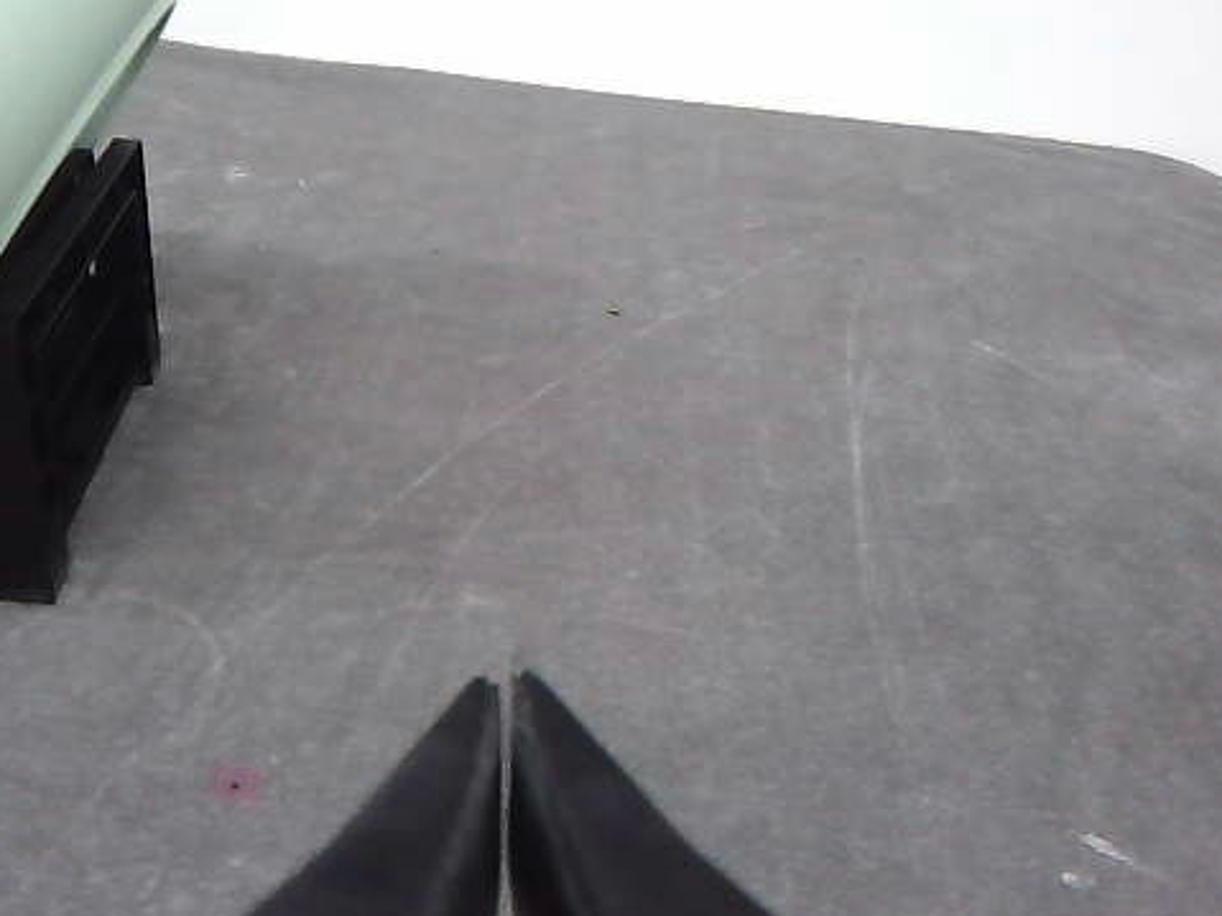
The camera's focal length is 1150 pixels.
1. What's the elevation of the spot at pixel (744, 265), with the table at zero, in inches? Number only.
0.0
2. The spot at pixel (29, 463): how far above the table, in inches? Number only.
1.6
